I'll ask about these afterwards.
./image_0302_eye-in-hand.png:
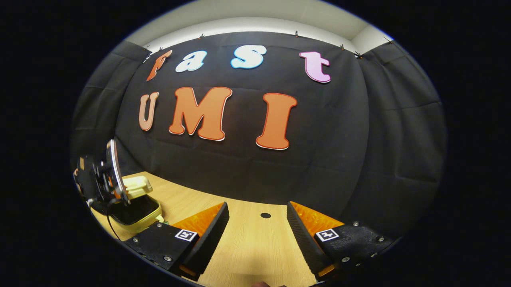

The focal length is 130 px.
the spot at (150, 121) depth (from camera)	623 mm
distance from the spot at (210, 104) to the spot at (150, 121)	477 mm
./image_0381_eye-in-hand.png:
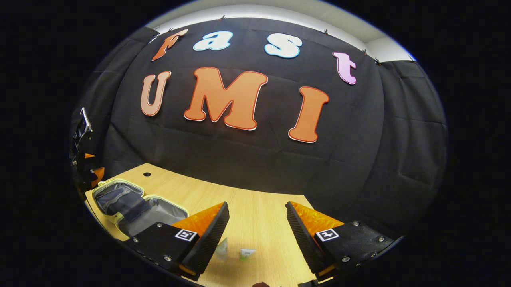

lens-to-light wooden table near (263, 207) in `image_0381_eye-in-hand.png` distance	542 mm
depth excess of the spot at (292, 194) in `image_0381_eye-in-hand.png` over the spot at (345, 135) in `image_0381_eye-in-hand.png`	110 mm
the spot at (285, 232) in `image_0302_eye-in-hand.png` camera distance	407 mm
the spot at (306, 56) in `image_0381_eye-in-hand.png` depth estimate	458 mm
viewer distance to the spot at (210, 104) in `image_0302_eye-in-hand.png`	587 mm
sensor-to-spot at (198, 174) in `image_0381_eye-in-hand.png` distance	649 mm
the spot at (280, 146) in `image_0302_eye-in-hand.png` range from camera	600 mm
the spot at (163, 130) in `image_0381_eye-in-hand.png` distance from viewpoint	571 mm
